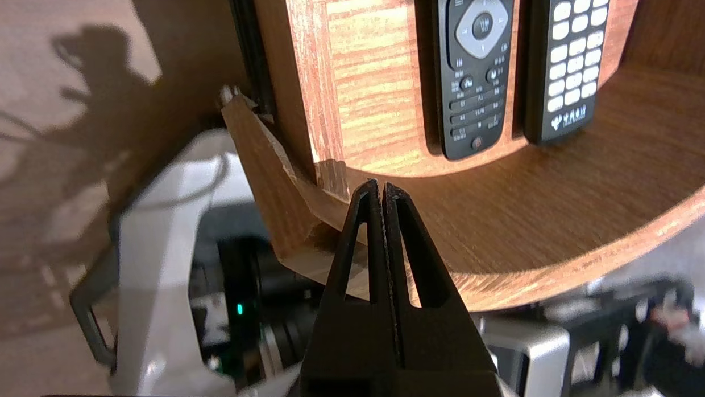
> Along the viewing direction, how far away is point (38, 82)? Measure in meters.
0.535 meters
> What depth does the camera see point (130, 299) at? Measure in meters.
0.450 meters
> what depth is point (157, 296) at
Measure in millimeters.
453 millimeters
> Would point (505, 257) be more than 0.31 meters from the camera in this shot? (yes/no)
no
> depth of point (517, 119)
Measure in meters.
0.248 meters
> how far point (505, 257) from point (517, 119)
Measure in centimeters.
11.3 centimeters
